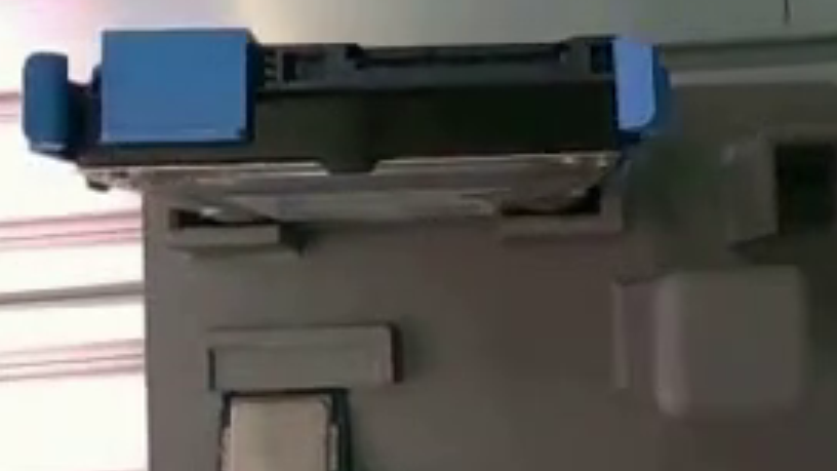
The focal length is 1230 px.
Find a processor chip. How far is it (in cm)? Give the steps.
Position in the image: (284, 454)
Edges: (223, 452), (340, 452)
Size in the image = 340 - 223 = 117 px
Real size ≈ 3.4 cm
Depth = focal length * real size / size in the image = 1230 * 3.4 / 117 = 35.7 cm
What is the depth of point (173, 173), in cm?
23.1
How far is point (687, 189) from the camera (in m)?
0.37
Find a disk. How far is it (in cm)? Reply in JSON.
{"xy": [343, 106], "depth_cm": 22.4}
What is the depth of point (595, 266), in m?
0.37
